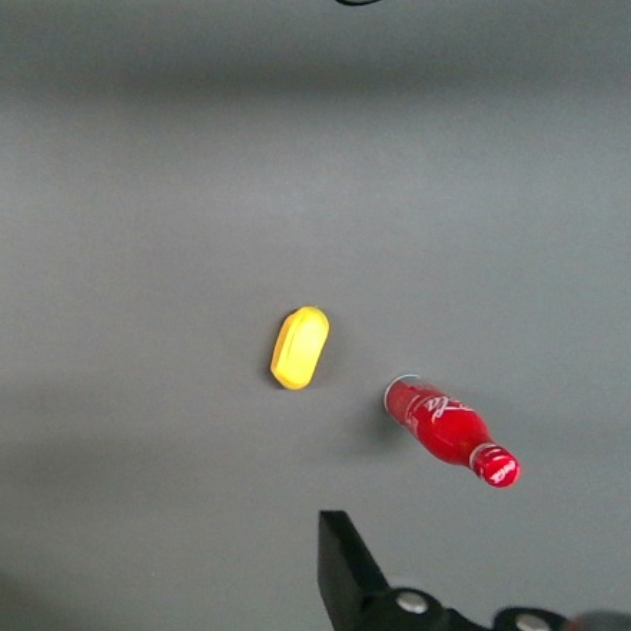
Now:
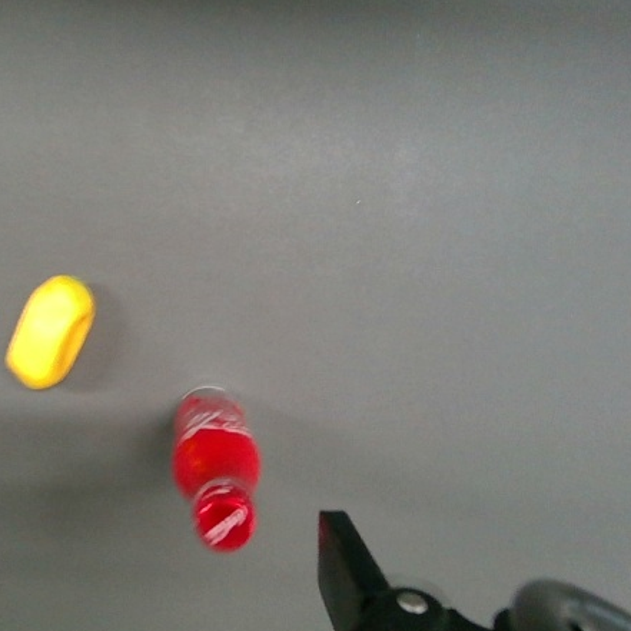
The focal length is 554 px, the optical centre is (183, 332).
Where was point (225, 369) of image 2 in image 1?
[420, 361]
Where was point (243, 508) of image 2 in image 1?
[512, 459]
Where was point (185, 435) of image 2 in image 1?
[434, 415]
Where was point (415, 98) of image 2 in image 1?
[556, 147]
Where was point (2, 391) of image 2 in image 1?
[261, 391]
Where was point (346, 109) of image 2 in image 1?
[504, 162]
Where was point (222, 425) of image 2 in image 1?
[459, 406]
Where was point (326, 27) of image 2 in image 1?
[487, 102]
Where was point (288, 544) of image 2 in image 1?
[469, 481]
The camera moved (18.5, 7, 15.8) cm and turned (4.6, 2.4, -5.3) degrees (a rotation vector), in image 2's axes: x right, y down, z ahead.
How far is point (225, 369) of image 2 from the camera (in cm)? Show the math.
Match in image 1: (420, 361)
Lens distortion: small
Without the rotation = (420, 361) rotated by (-4.6, -2.4, 5.3) degrees = (389, 426)
Parallax in x = 389 - 225 = 164 px
Pixels from centre = 389 - 183 = 206 px
Depth = (focal length × move right - pixels from centre × move ahead) / parallax = (554 × 18.5 - 206 × 15.8) / 164 = (10249 - 3254.8) / 164 = 6994.2 / 164 = 42.6 cm
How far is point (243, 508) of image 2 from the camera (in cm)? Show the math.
Match in image 1: (512, 459)
Lens distortion: small
Without the rotation = (512, 459) rotated by (-4.6, -2.4, 5.3) degrees = (474, 532)
Parallax in x = 474 - 243 = 231 px
Pixels from centre = 474 - 183 = 291 px
Depth = (focal length × move right - pixels from centre × move ahead) / parallax = (554 × 18.5 - 291 × 15.8) / 231 = (10249 - 4597.8) / 231 = 5651.2 / 231 = 24.5 cm
